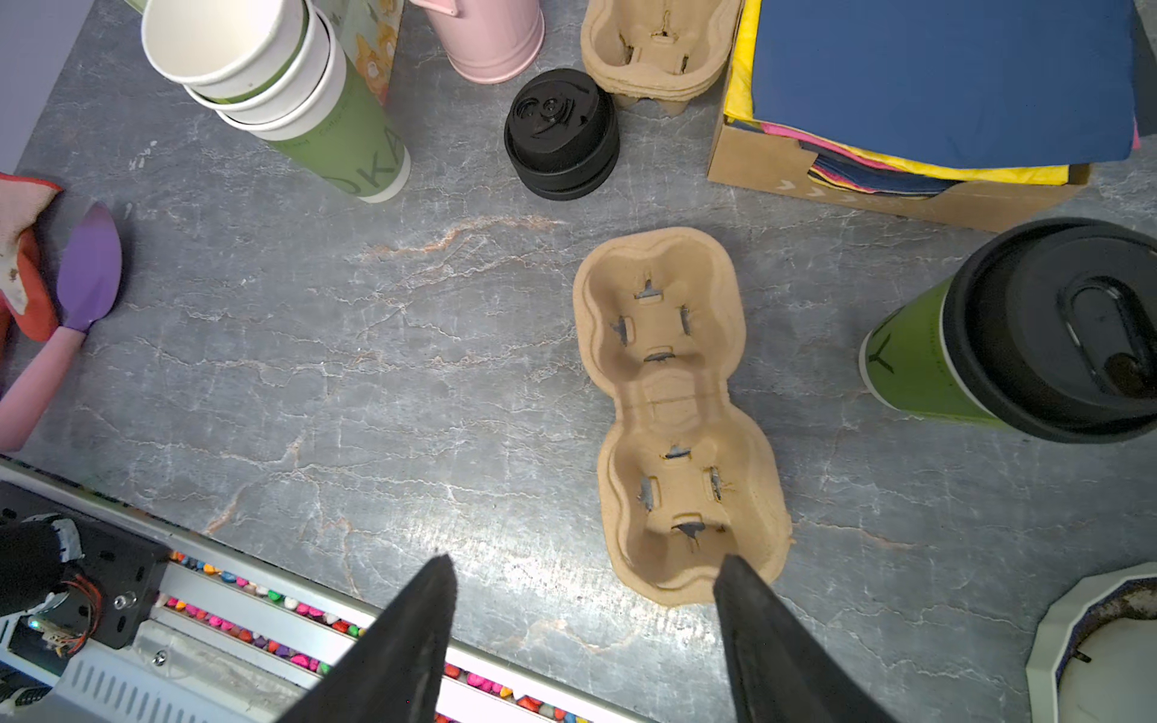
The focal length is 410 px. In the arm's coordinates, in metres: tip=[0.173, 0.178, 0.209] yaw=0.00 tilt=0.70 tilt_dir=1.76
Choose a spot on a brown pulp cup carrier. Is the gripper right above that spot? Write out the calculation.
Brown pulp cup carrier: at (689, 478)
Going straight down, the gripper lands at: (620, 495)
Offset right in the image ≈ 0.045 m
Offset up in the image ≈ 0.007 m
Image right, in the arm's axes = (cos(yaw), sin(yaw)) = (cos(0.00), sin(0.00)) = (1.000, 0.000)
Image up, in the arm's axes = (-sin(yaw), cos(yaw)) = (0.000, 1.000)
Move = offset right × image right + offset up × image up = 0.045 × (1.000, 0.000) + 0.007 × (0.000, 1.000) = (0.045, 0.007) m
Target = tip + move = (0.173, 0.178) + (0.045, 0.007) = (0.218, 0.185) m
Length of the move = √(0.045² + 0.007²) = 0.046 m
Lined up (within 0.02 m)? 0.046 ≥ 0.02, so no
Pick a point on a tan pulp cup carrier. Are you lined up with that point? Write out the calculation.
Tan pulp cup carrier: at (657, 46)
Going straight down, the gripper lands at: (620, 495)
Offset right in the image ≈ 0.036 m
Offset up in the image ≈ 0.321 m
Image right, in the arm's axes = (cos(yaw), sin(yaw)) = (cos(0.00), sin(0.00)) = (1.000, 0.000)
Image up, in the arm's axes = (-sin(yaw), cos(yaw)) = (0.000, 1.000)
Move = offset right × image right + offset up × image up = 0.036 × (1.000, 0.000) + 0.321 × (0.000, 1.000) = (0.036, 0.321) m
Target = tip + move = (0.173, 0.178) + (0.036, 0.321) = (0.209, 0.499) m
Length of the move = √(0.036² + 0.321²) = 0.323 m
Lined up (within 0.02 m)? 0.323 ≥ 0.02, so no
